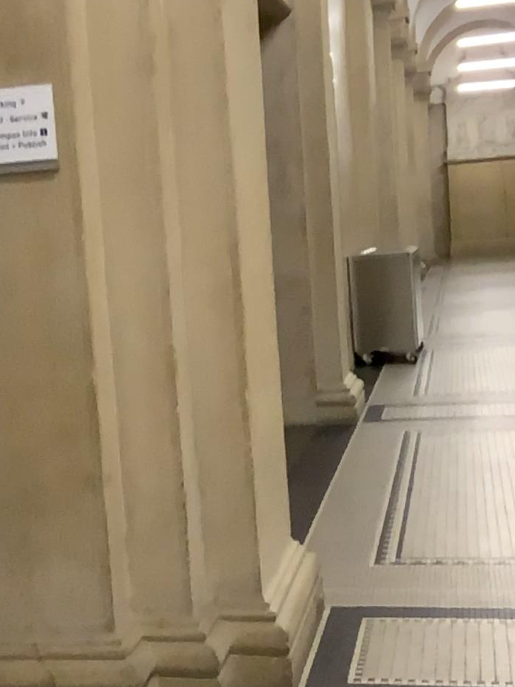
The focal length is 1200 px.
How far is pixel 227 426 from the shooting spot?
3659 mm

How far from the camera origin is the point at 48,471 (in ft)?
11.0

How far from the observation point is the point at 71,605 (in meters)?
3.41

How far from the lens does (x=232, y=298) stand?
142 inches

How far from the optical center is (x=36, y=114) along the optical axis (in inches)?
127

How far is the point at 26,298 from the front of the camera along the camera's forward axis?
3297 mm

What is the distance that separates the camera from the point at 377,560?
478 cm

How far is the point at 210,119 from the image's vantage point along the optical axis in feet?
11.5

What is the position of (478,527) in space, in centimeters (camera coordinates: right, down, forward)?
(91, 76, 506)

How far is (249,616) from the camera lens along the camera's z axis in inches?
144
